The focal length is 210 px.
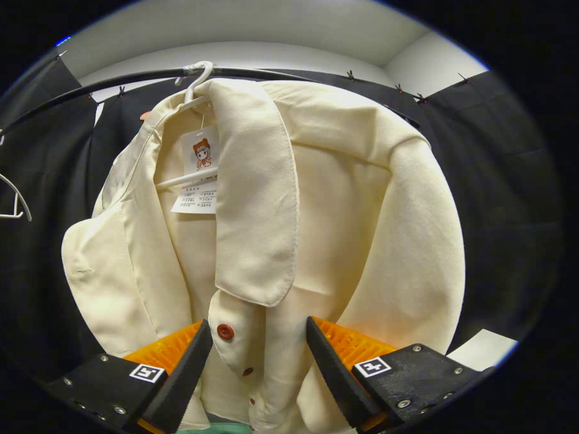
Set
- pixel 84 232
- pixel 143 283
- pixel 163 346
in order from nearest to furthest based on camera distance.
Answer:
pixel 163 346 < pixel 84 232 < pixel 143 283

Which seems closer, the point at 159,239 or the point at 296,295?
the point at 296,295

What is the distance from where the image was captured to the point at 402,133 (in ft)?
0.32

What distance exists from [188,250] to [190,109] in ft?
0.56

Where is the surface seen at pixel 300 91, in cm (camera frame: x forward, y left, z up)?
(13.2, -1.4, 11.1)

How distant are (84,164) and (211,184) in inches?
40.65

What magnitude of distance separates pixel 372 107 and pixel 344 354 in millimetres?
164

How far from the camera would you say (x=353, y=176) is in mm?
127

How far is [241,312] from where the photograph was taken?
118 mm

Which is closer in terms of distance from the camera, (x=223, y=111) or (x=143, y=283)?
(x=223, y=111)

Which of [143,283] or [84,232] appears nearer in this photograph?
[84,232]

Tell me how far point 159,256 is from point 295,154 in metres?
0.16

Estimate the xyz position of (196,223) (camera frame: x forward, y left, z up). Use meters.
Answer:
(0.161, 0.080, -0.006)

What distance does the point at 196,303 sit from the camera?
6.74 inches

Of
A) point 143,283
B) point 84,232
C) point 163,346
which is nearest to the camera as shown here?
point 163,346

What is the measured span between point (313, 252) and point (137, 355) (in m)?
0.13

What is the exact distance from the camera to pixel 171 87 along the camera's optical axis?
775mm

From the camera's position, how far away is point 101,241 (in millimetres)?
122

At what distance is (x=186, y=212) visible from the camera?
0.515 feet

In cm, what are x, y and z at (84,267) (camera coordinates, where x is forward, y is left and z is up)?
(10.2, 17.6, -4.9)

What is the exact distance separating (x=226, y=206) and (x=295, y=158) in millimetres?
59

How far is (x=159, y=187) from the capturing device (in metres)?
0.17

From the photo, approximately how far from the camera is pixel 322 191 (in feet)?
0.44
